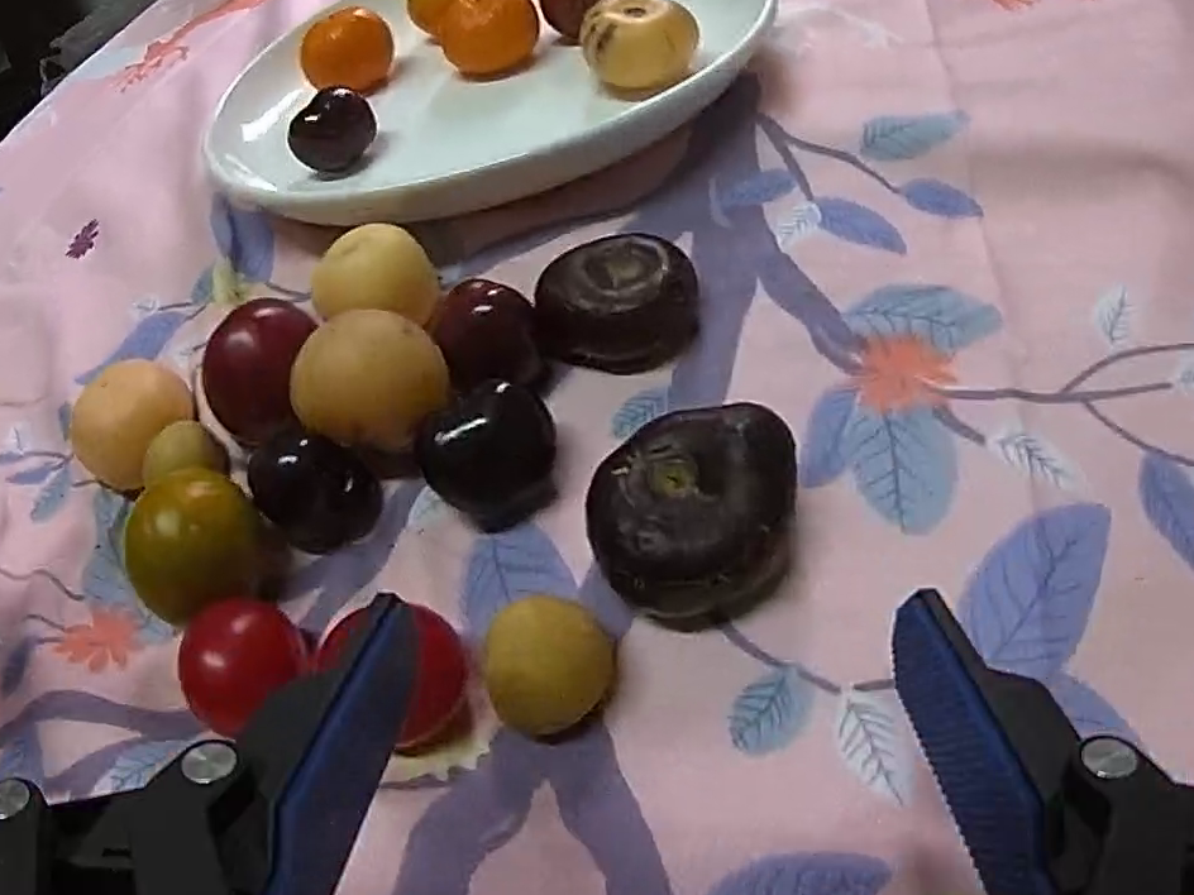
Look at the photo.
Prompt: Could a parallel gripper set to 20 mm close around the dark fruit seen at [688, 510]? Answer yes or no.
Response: No.

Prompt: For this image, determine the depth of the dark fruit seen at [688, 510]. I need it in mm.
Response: About 154 mm.

